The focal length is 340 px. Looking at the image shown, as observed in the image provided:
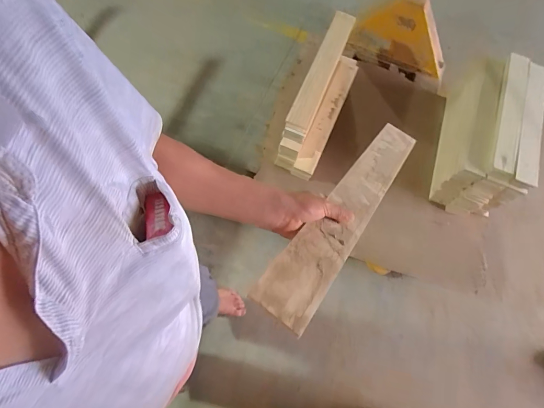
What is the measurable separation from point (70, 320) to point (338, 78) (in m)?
1.465

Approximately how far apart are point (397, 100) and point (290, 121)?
804 mm

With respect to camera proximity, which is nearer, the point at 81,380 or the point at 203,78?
the point at 81,380

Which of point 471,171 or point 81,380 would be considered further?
point 471,171

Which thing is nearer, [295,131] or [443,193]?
[295,131]

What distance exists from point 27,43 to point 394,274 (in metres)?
1.543

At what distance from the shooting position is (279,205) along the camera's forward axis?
0.537 m

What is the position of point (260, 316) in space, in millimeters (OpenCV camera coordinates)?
(-47, 471, 1444)

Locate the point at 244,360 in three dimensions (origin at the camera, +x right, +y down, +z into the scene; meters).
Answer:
(-0.110, 0.626, 1.374)

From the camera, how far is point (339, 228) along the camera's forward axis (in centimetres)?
57.5

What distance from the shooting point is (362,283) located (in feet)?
5.118

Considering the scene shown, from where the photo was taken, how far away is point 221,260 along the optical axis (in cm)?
156.7

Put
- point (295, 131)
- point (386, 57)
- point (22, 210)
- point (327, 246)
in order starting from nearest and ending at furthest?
point (22, 210)
point (327, 246)
point (295, 131)
point (386, 57)

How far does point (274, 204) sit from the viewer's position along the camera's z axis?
1.752 feet

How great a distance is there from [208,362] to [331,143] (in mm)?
1066

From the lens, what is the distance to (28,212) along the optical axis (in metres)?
0.183

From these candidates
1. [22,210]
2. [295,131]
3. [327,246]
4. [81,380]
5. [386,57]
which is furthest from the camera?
[386,57]

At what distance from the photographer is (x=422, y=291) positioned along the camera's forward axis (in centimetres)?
145.9

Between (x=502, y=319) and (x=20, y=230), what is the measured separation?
1761 mm

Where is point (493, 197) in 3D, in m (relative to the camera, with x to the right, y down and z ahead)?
(0.909, -0.025, 1.416)

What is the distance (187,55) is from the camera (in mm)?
1599

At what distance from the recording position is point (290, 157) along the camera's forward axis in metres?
1.398

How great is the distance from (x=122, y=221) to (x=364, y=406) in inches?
51.55
